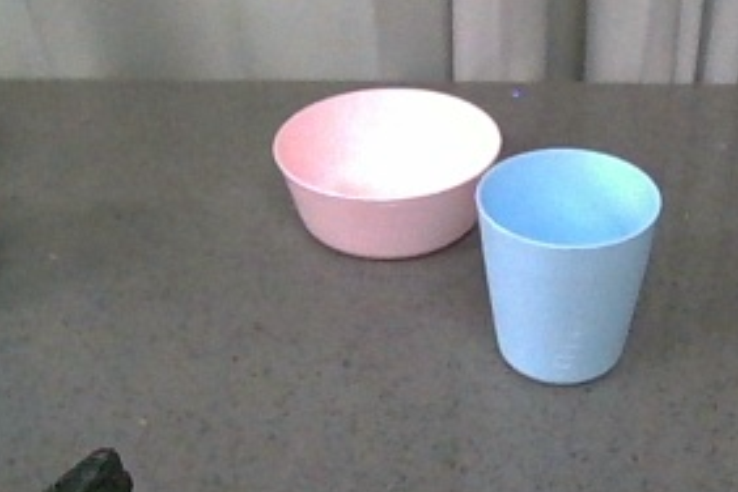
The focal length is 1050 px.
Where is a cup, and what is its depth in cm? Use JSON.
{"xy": [566, 215], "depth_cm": 47.8}
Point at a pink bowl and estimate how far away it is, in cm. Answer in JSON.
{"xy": [380, 163], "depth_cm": 61.1}
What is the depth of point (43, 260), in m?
0.544
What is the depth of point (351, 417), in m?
0.445
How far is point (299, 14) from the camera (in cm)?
71.5
